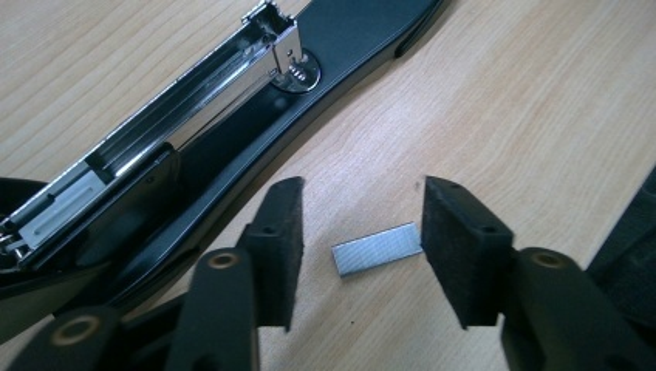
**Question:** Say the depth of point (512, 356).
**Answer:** 0.065 m

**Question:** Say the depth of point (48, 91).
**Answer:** 0.170 m

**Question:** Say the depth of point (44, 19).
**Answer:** 0.184 m

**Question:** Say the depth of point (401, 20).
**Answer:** 0.155 m

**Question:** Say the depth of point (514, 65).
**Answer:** 0.165 m

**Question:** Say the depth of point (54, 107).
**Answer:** 0.167 m

